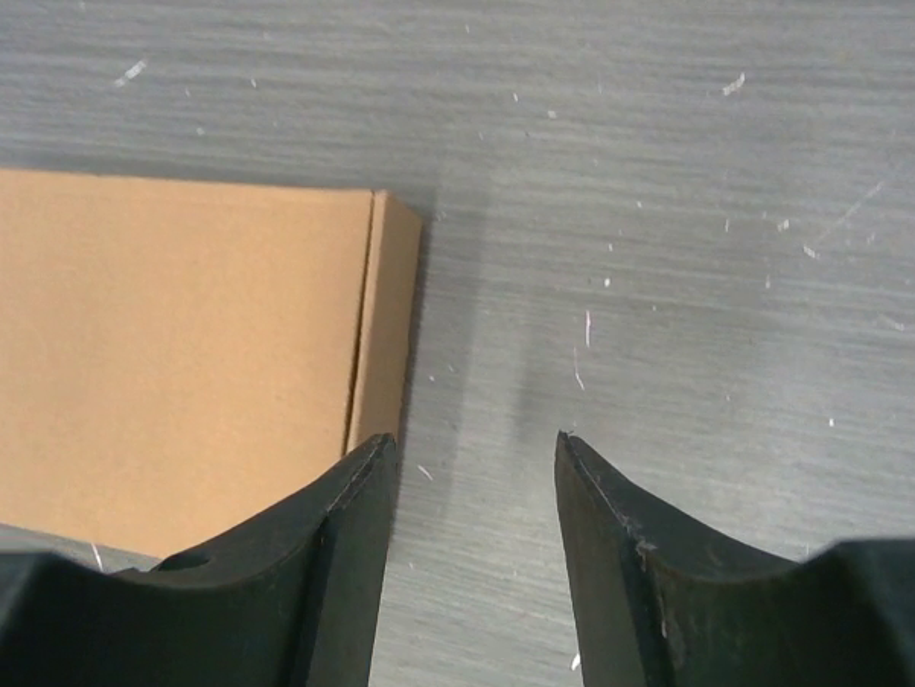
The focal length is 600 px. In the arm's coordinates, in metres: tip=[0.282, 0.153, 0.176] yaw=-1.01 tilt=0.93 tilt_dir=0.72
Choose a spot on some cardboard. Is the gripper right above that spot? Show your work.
Cardboard: pixel (204, 335)
Spot straight below the gripper: (539, 420)
Offset right in the image ≈ -0.148 m
Offset up in the image ≈ 0.040 m
Image right, in the arm's axes = (cos(yaw), sin(yaw)) = (cos(-1.01), sin(-1.01)) = (0.532, -0.847)
Image up, in the arm's axes = (-sin(yaw), cos(yaw)) = (0.847, 0.532)
Move = offset right * image right + offset up * image up = -0.148 * (0.532, -0.847) + 0.040 * (0.847, 0.532) = (-0.045, 0.147) m
Target = tip + move = (0.282, 0.153) + (-0.045, 0.147) = (0.237, 0.300) m
Distance to move = sqrt((-0.045)^2 + 0.147^2) = 0.154 m
Lined up (within 0.02 m)? 0.154 >= 0.02, so no
